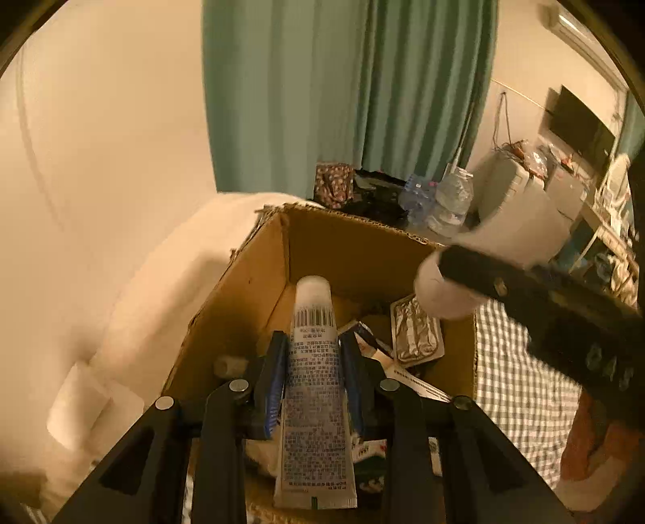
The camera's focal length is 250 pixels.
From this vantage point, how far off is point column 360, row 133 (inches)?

65.2

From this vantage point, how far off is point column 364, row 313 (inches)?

13.0

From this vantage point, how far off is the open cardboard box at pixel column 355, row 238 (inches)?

10.0

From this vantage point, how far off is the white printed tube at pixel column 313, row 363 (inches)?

4.1

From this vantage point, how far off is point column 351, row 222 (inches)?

9.5

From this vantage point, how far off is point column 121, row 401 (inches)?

8.5

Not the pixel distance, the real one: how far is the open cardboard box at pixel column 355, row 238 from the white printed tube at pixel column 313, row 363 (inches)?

6.9

